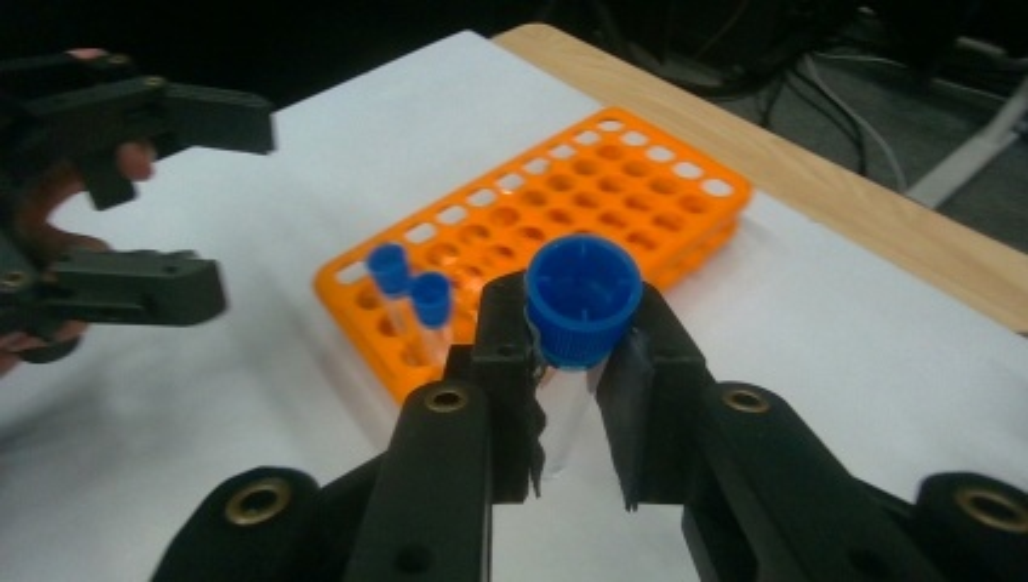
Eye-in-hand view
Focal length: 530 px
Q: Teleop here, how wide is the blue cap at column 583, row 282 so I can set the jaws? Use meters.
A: 0.017
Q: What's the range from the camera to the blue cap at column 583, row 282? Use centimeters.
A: 8.7
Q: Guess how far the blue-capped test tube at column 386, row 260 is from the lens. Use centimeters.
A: 20.1
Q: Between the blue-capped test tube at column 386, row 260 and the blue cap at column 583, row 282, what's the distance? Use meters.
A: 0.129
